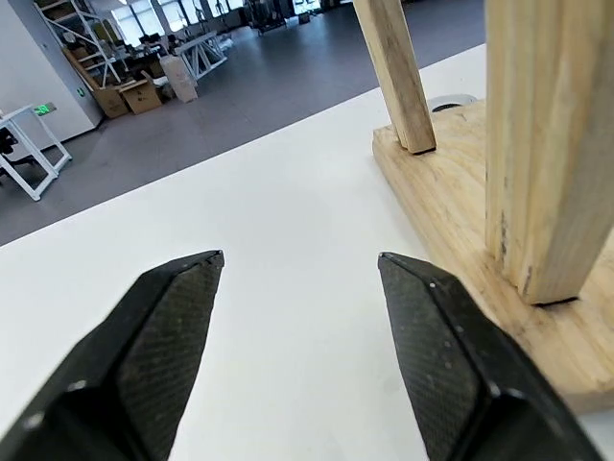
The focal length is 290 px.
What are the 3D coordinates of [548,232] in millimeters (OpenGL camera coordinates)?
(78, 4, -94)

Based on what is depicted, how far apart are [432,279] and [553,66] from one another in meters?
0.063

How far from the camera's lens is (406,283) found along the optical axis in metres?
0.076

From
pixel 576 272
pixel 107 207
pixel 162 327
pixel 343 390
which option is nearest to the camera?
pixel 162 327

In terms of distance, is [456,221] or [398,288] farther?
[456,221]

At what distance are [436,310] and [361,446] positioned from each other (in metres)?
0.089

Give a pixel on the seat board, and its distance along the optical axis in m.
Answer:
[460, 192], 0.181 m

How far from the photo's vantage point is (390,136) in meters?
0.254

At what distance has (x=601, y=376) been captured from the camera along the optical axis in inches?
3.69

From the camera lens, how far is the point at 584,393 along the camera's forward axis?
9.3 centimetres

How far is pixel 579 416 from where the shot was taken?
10.2 centimetres

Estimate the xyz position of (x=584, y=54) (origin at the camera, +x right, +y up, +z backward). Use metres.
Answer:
(0.064, 0.044, -0.065)

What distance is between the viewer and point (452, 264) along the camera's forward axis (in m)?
0.143

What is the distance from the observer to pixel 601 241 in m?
0.093

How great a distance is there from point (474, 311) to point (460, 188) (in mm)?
148

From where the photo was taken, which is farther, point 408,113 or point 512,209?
point 408,113

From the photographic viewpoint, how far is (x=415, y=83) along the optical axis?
0.200 m

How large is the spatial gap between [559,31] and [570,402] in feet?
0.364
